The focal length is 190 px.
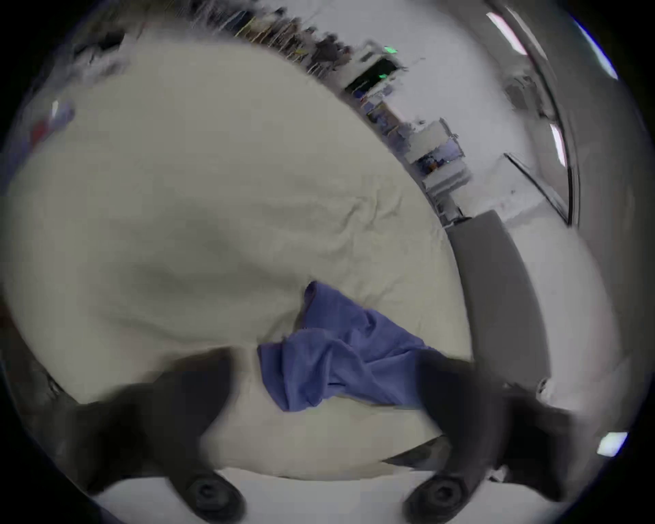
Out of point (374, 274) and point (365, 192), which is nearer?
point (374, 274)

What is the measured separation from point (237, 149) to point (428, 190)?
24.594 ft

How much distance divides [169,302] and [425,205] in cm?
143.0

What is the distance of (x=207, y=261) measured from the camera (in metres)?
0.164

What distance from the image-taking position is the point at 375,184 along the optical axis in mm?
588

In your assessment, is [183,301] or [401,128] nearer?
[183,301]

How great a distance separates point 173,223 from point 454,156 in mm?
8350

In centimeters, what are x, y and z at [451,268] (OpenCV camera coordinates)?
(78.8, 3.9, 106.8)

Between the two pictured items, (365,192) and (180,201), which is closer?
(180,201)

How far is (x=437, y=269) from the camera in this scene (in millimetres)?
760

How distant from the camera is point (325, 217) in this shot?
323 mm

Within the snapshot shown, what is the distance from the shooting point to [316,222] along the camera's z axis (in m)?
0.300

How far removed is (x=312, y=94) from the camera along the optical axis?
26.20 inches

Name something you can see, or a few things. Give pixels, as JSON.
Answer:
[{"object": "shirt", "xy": [336, 361]}]

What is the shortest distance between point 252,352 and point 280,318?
4.8cm

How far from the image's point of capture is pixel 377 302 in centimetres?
33.2

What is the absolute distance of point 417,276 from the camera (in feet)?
1.730

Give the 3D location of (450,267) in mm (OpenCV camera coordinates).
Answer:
(751, 30, 1036)
